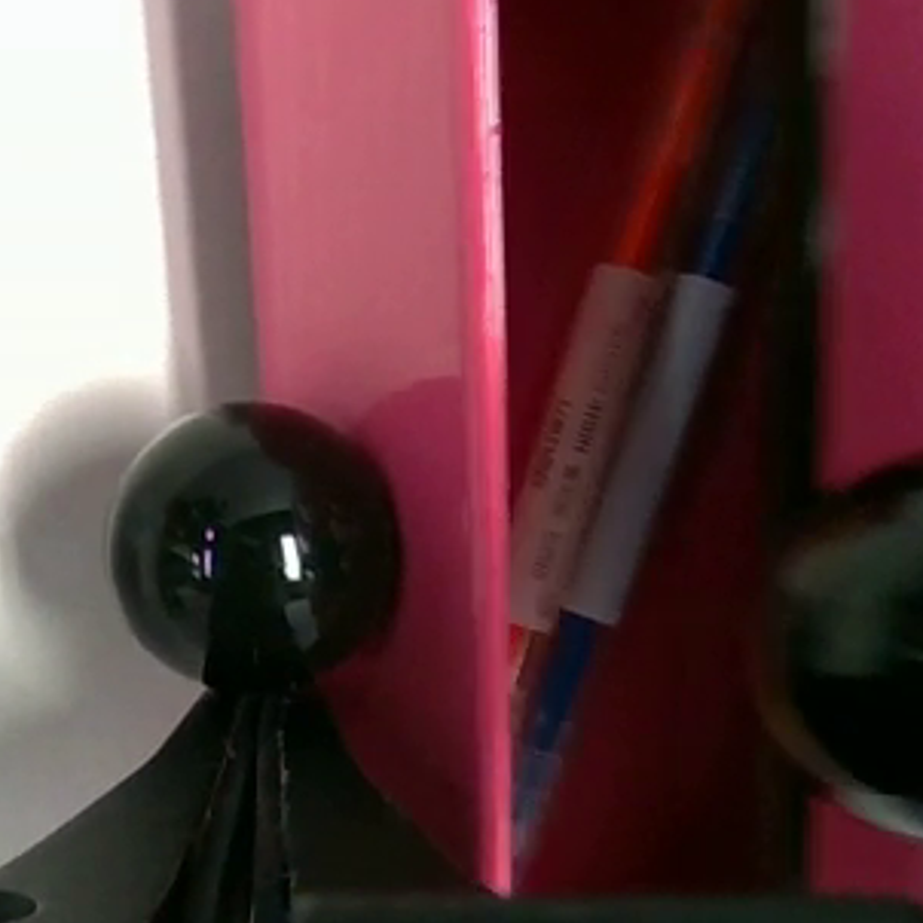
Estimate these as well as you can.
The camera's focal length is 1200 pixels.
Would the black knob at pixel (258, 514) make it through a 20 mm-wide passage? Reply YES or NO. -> NO
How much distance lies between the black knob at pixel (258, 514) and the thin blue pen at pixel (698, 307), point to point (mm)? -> Around 64 mm
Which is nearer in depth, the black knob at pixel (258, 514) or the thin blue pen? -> The black knob
